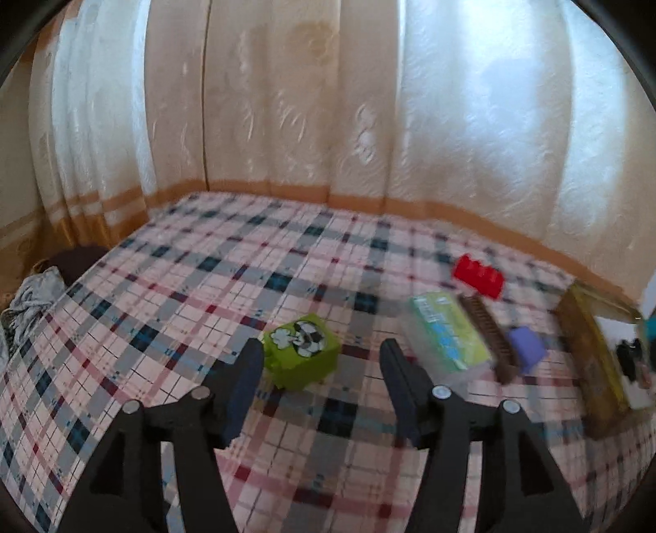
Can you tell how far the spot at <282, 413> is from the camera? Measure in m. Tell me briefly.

From the lens, the spot at <282, 413> is about 0.14 metres away.

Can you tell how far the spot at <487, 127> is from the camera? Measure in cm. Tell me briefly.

From the viewpoint of this photo, the spot at <487, 127> is 25 centimetres away.

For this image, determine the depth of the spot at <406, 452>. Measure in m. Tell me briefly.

The distance from the camera to the spot at <406, 452> is 0.12 metres.

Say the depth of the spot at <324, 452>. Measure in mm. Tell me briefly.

In this image, the depth of the spot at <324, 452> is roughly 121 millimetres.

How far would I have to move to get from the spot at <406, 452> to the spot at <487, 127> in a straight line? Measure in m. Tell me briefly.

The spot at <406, 452> and the spot at <487, 127> are 0.39 metres apart.

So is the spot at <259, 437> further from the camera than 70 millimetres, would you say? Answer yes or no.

yes

